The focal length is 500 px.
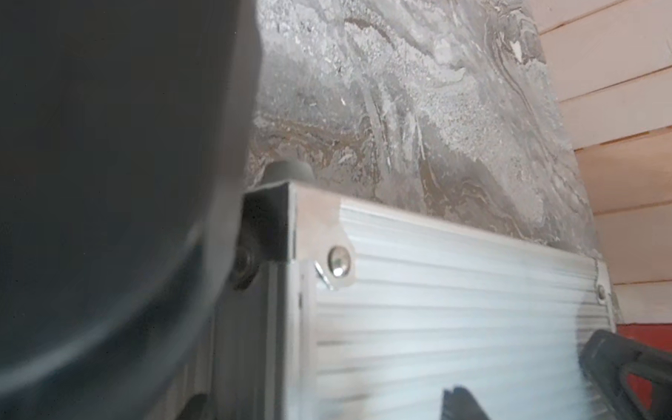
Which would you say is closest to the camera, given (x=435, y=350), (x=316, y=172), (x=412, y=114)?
(x=435, y=350)

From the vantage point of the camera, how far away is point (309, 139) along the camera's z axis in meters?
0.19

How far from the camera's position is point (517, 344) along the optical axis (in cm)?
15.5

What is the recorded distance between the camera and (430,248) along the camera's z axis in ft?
0.41

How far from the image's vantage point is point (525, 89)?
0.39 metres

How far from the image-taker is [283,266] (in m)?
0.09

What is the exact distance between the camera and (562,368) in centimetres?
18.0

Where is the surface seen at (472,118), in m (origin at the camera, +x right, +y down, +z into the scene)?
(0.085, -0.055, 0.309)

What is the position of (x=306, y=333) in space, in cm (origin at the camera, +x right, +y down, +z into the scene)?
(-0.5, 1.9, 8.9)

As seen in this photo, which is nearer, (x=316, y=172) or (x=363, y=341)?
(x=363, y=341)

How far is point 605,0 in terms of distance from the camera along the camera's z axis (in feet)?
1.49

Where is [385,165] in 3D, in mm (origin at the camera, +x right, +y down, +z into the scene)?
(23, -21, 231)

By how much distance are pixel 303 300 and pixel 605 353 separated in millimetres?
158

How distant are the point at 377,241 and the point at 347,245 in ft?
0.03

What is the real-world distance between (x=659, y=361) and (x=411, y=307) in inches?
5.59

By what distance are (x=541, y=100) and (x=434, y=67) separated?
0.562 ft

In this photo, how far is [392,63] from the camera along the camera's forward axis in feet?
0.81

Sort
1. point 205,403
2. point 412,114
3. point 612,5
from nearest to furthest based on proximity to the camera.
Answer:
1. point 205,403
2. point 412,114
3. point 612,5

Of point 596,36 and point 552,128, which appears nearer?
point 552,128

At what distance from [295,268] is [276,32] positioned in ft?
0.41

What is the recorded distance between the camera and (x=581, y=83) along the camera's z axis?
0.49 metres

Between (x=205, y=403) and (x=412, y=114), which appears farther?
(x=412, y=114)

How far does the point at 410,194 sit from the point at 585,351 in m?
0.09
